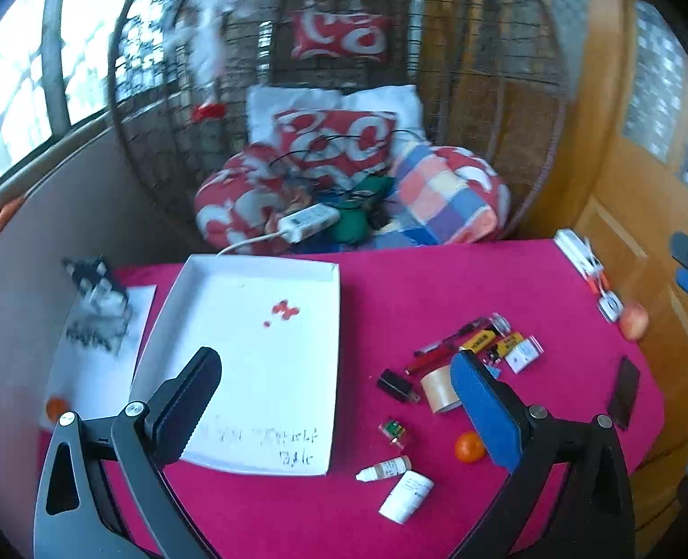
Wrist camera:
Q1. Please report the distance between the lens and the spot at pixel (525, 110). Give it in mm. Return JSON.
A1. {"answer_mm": 517}

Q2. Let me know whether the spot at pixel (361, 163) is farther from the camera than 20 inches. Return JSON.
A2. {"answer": true}

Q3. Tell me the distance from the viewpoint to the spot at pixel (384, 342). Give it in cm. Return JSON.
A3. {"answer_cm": 38.0}

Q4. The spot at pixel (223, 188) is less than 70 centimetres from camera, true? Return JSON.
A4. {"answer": true}

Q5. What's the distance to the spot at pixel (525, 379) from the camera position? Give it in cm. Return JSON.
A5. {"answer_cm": 34.1}

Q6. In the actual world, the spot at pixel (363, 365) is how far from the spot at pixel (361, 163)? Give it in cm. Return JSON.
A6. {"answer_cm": 61.8}

